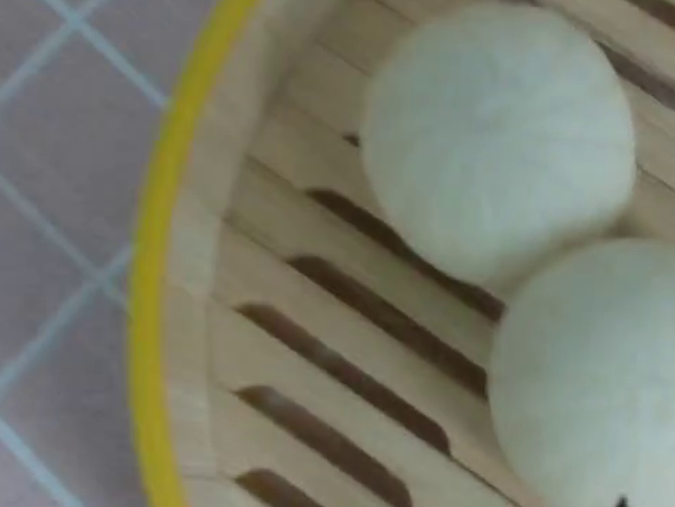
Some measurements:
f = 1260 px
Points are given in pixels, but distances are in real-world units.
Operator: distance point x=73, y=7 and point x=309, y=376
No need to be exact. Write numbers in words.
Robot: one hundred twelve millimetres
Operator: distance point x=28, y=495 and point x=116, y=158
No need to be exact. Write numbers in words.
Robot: seventy-eight millimetres
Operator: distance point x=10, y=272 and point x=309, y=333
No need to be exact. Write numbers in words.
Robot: eighty-one millimetres
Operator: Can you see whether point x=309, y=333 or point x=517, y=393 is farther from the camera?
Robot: point x=309, y=333
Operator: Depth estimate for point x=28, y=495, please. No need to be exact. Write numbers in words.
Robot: two hundred eighty-five millimetres
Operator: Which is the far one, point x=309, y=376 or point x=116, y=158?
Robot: point x=116, y=158
